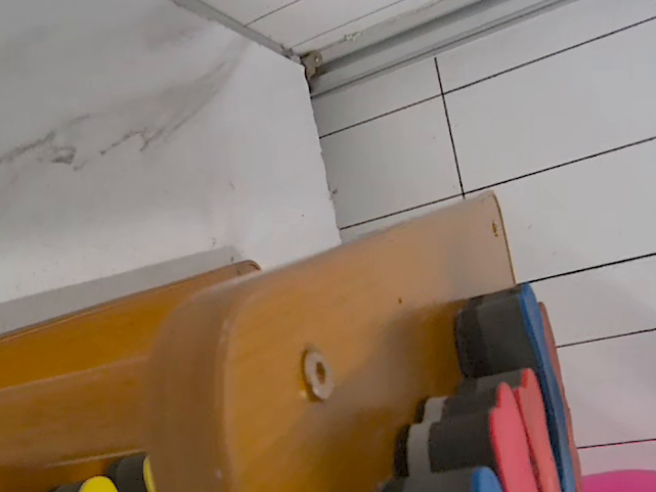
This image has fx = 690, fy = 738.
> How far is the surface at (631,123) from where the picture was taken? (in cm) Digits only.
56.0
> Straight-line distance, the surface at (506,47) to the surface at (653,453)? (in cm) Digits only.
32.4
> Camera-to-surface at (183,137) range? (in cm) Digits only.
38.3
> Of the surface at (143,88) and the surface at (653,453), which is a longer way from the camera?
surface at (653,453)
